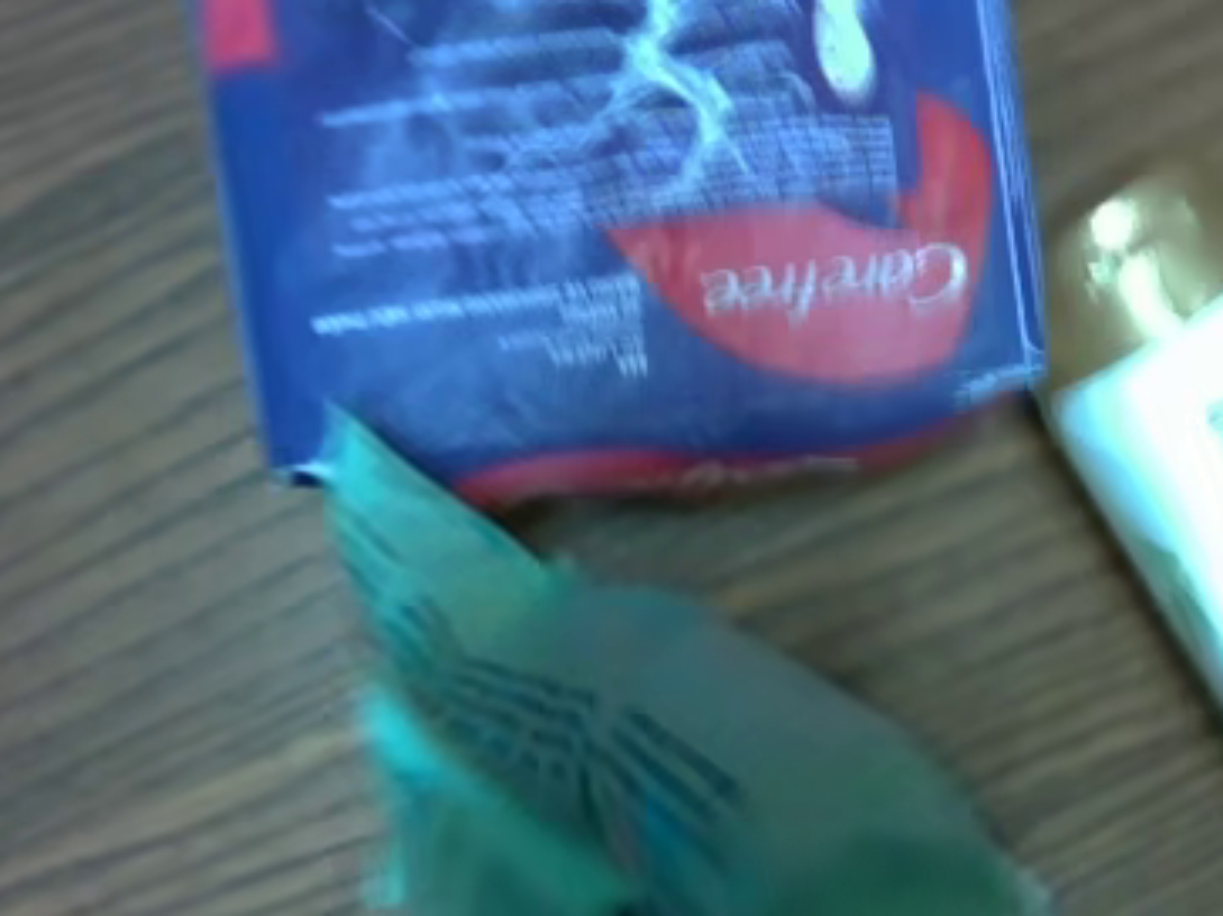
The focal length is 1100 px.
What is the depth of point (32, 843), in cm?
21.5
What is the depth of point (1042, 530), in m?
0.231
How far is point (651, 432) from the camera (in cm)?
16.6
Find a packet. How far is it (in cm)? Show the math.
Location: (631, 183)
Edges: (230, 230), (1036, 230)
Size in pixels = 1036 - 230 = 806 px
Actual size: about 12.0 cm
Depth = focal length * actual size / size in pixels = 1100 * 12.0 / 806 = 16.4 cm
